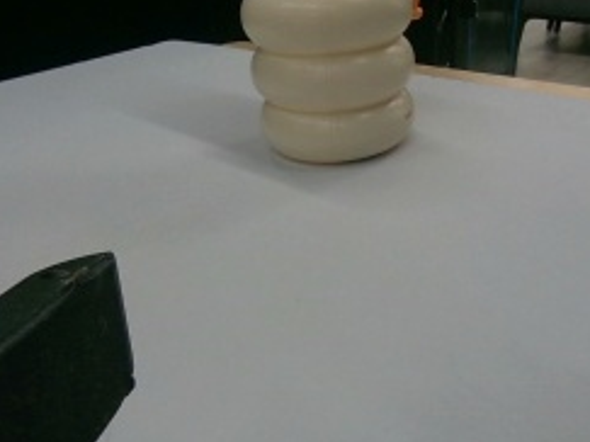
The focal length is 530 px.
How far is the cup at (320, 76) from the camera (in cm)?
31.9
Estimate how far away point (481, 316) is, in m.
0.207
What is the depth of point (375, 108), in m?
0.319
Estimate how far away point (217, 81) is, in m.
0.518
